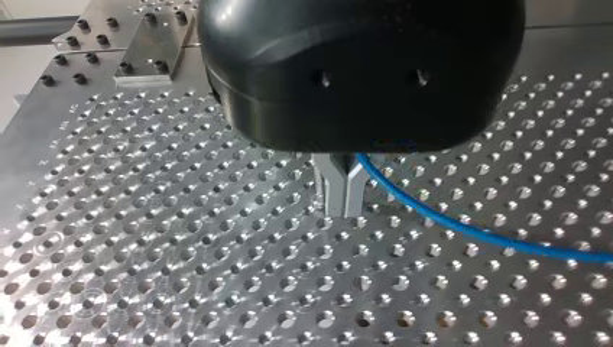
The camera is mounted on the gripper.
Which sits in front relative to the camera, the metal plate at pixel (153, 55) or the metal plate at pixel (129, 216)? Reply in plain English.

That would be the metal plate at pixel (129, 216).

